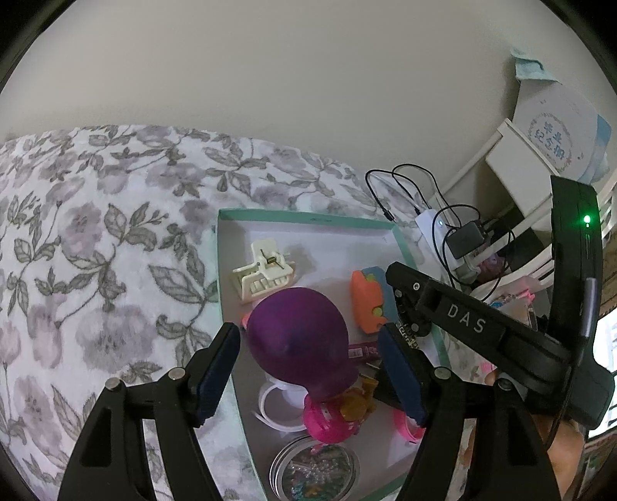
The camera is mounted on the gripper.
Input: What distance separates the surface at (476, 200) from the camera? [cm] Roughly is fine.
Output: 54
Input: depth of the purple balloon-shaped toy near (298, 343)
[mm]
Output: 117
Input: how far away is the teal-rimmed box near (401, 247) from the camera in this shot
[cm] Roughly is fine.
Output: 30
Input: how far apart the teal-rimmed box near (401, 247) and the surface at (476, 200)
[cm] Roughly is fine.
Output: 47
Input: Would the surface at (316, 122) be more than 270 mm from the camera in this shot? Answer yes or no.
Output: yes
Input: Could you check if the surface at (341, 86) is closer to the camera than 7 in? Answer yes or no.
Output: no
